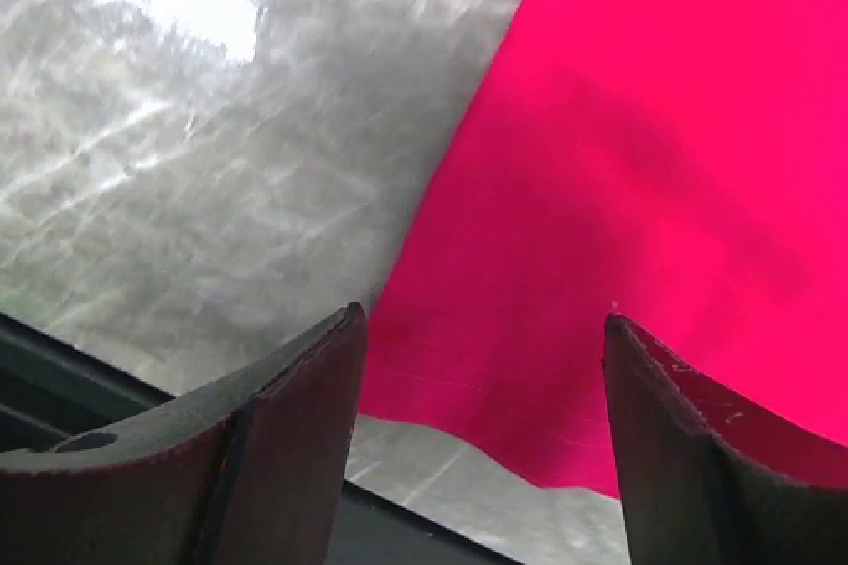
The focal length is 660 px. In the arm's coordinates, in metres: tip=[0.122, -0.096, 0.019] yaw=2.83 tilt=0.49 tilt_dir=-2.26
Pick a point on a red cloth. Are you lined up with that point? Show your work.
Red cloth: pixel (751, 133)
Spot straight below the gripper: (473, 293)
Error right in the image ≈ 0.066 m
Error up in the image ≈ 0.038 m
Image right, in the arm's axes = (cos(yaw), sin(yaw)) = (cos(2.83), sin(2.83)) = (-0.952, 0.307)
Image up, in the arm's axes = (-sin(yaw), cos(yaw)) = (-0.307, -0.952)
Move = error right × image right + error up × image up = 0.066 × (-0.952, 0.307) + 0.038 × (-0.307, -0.952) = (-0.074, -0.016) m
Target = tip + move = (0.122, -0.096) + (-0.074, -0.016) = (0.048, -0.112) m
Length of the move = √((-0.074)² + (-0.016)²) = 0.076 m
Lined up (within 0.02 m)? 0.076 ≥ 0.02, so no
